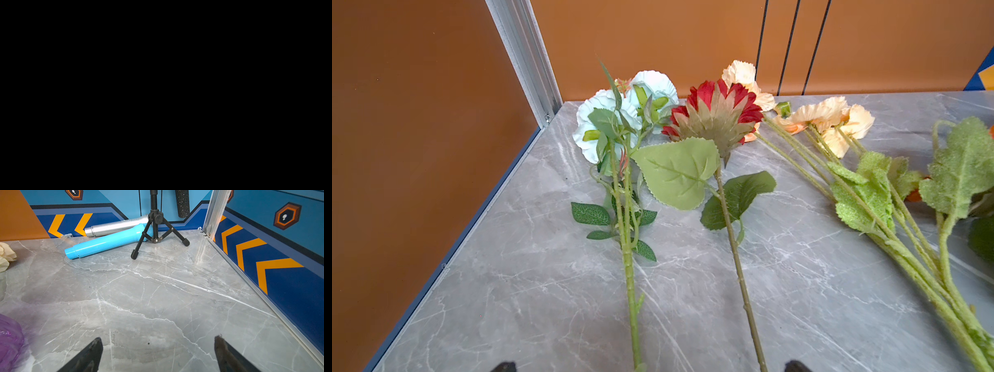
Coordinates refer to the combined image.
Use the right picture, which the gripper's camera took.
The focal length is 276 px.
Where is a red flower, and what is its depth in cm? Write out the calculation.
Position in the image: (718, 110)
Opposite edges: (684, 102), (749, 132)
Apparent size = sqrt((749 - 684)^2 + (132 - 102)^2) = 72 px
Physical size: about 7.0 cm
Depth = focal length * physical size / apparent size = 276 * 7.0 / 72 = 26.8 cm
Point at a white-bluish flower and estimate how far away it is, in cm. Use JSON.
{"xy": [597, 118], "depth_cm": 29.3}
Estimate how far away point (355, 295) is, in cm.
22.8
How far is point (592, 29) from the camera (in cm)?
39.5
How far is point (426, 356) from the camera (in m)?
0.208
